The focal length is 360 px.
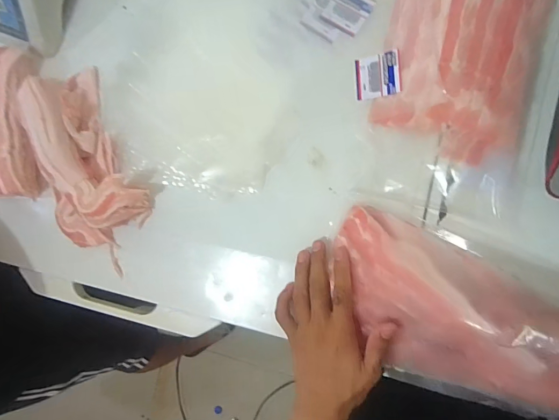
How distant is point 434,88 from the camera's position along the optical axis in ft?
1.293

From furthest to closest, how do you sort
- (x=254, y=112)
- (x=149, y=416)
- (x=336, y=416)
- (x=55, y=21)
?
(x=149, y=416), (x=55, y=21), (x=254, y=112), (x=336, y=416)

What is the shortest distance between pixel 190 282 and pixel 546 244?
0.431 m

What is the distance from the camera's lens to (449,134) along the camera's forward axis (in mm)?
407

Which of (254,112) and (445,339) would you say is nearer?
(445,339)

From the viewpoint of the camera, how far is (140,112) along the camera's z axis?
1.592 feet

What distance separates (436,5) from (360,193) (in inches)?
8.62

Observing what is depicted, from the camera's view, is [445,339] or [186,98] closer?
[445,339]

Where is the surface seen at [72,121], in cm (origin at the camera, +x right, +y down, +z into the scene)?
(-27.0, -11.4, 49.1)

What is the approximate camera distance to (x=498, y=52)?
388 millimetres

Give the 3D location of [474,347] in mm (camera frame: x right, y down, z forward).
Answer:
(183, 129, 329)

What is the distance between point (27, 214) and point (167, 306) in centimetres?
23.5

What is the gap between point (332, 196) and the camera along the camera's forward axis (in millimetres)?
445

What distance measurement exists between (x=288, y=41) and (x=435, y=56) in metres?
0.176

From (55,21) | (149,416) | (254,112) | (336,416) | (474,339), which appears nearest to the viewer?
(474,339)

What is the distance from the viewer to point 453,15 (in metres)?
0.399

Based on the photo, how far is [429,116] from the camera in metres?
0.407

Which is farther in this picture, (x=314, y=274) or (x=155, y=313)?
(x=155, y=313)

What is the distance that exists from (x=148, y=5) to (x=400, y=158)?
391 millimetres

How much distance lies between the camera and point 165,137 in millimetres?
481

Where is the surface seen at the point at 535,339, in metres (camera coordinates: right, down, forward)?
(0.213, 0.108, 0.291)

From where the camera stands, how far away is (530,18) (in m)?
0.392

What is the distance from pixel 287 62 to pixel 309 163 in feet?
0.423
